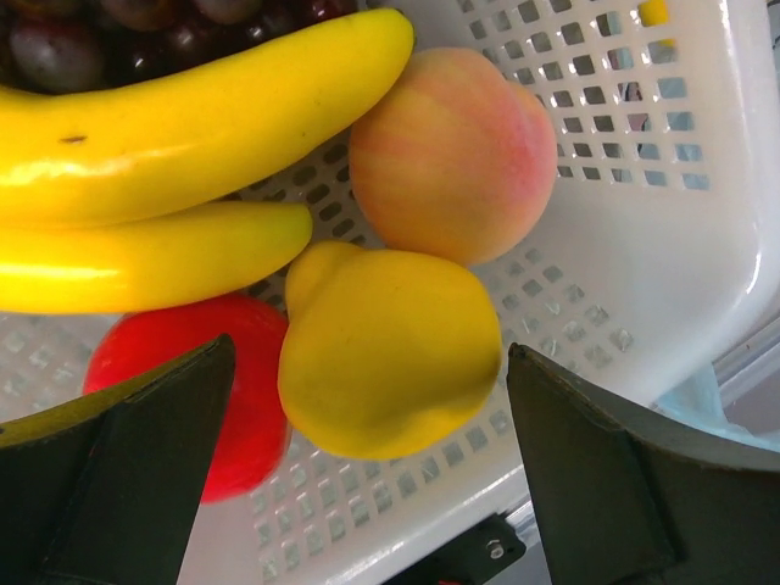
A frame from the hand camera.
Q1. Scanning the photo from the right edge inward, does the lemon show up earlier than the red apple?
[A] yes
[B] no
A1. [A]

Q2. Drawing a vertical line through the red apple, how many of the lemon and the red apple lie strictly to its right in the picture: one or none?
[A] none
[B] one
A2. [B]

